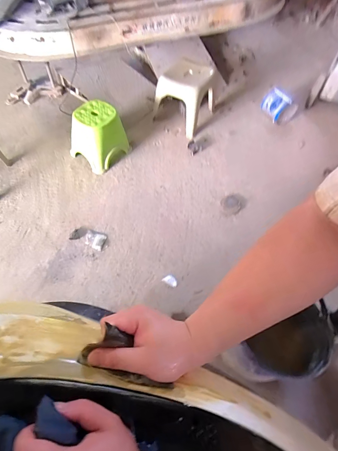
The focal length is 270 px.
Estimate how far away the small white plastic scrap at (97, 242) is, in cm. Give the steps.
Edges: (84, 237), (106, 243)
Real size ≈ 11.7 cm
Apparent size = √((106 − 84)² + (243 − 237)²) = 23 px
Distance = focal length × real size ÷ apparent size = 270 × 11.7 ÷ 23 = 137.3 cm
